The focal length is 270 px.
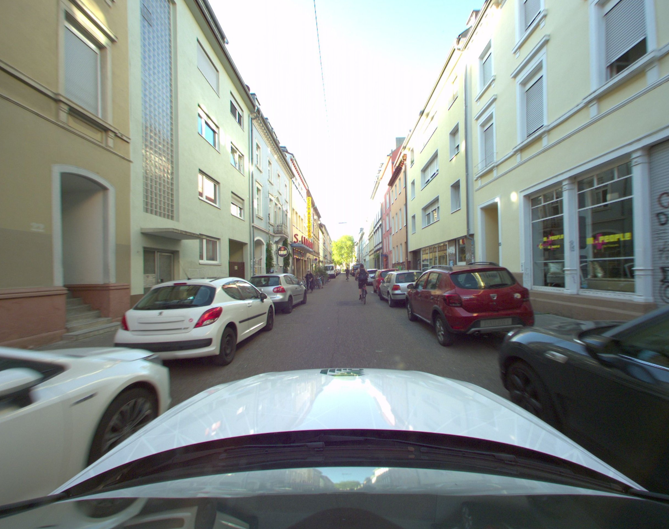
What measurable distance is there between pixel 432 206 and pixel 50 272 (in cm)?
1766

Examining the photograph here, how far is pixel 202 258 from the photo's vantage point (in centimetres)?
1211

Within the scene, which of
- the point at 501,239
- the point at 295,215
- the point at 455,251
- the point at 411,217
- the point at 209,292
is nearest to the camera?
the point at 209,292

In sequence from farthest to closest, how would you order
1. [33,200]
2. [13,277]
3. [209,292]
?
[33,200] → [13,277] → [209,292]

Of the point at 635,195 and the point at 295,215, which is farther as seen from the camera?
the point at 295,215

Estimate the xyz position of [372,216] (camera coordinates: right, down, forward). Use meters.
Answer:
(7.73, -9.63, 53.74)

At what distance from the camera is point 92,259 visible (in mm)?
7044

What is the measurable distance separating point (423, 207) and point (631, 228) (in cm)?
1364

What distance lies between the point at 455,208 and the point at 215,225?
12043mm

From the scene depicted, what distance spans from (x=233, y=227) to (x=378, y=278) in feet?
28.4

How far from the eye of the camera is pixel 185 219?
10370mm

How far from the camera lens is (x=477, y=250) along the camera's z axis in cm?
1142

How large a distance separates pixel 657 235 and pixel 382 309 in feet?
22.8

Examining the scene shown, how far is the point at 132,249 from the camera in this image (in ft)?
25.6

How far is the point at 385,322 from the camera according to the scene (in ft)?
24.9

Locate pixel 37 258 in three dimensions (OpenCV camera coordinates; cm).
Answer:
(-593, -12, 540)

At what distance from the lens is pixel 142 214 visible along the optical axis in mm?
8177

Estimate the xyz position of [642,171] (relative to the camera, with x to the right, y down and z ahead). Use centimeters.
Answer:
(613, -182, 520)

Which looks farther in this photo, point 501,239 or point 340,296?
point 340,296

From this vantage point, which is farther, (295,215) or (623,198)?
(295,215)

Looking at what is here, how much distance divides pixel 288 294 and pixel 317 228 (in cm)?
5375

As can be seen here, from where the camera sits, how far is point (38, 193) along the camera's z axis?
5.42 meters

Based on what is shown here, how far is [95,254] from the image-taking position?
705 cm
